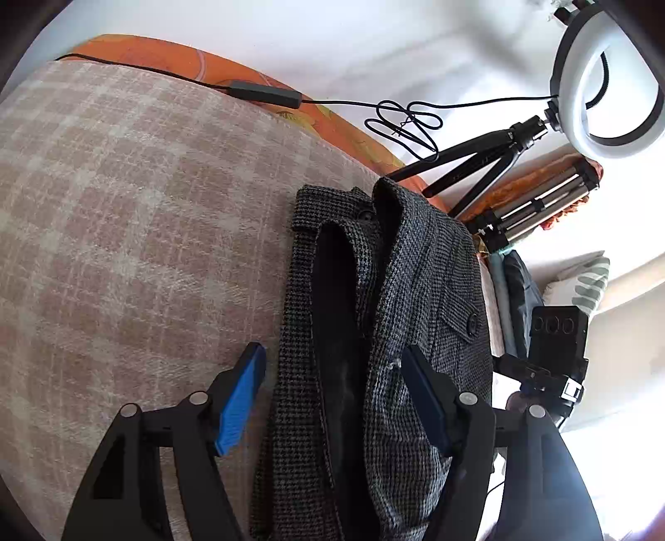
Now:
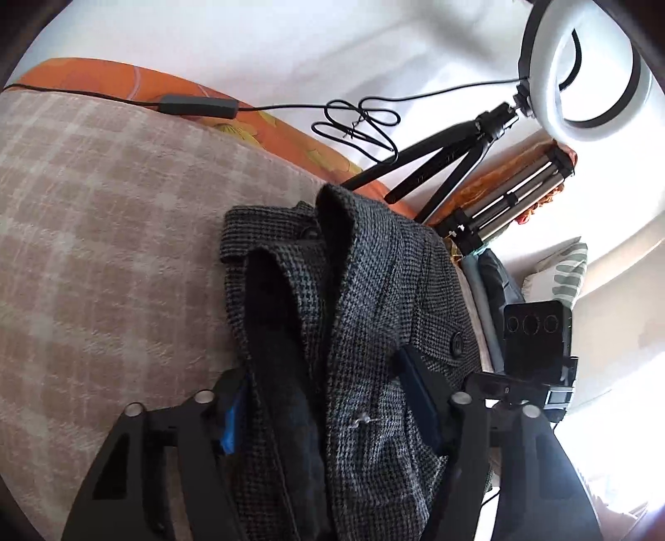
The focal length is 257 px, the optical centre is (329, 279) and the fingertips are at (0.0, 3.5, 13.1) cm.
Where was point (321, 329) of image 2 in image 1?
[371, 287]
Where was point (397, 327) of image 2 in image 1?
[429, 296]
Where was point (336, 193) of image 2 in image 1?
[390, 185]
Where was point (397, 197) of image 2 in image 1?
[434, 192]
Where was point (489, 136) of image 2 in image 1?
[520, 145]
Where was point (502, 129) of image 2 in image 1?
[532, 140]
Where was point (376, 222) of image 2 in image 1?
[419, 211]
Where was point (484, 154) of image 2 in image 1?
[514, 161]
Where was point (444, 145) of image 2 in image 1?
[479, 150]
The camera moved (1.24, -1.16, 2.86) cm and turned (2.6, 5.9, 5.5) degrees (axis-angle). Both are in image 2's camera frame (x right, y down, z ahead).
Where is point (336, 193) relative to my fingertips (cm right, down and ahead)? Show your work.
In image 1: (390, 185)
Lens distortion: too large to triangulate
Depth by eye ≈ 11.2 cm
Right of the camera ≈ 0.3 cm
Down from the camera ≈ -3.9 cm
Offset = (right, down, depth) - fingertips = (0.3, -3.9, 11.2) - (0.0, 3.5, 13.1) = (0.3, -7.4, -1.9) cm
Between the fingers? no
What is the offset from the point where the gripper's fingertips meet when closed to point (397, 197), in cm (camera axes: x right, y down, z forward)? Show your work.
In image 1: (434, 192)
Lens distortion: too large to triangulate
Depth by eye ≈ 30.0 cm
Right of the camera ≈ 8.5 cm
Down from the camera ≈ -10.3 cm
Offset = (right, down, depth) - fingertips = (8.5, -10.3, 30.0) - (0.0, 3.5, 13.1) = (8.5, -13.8, 16.9) cm
Between the fingers? no
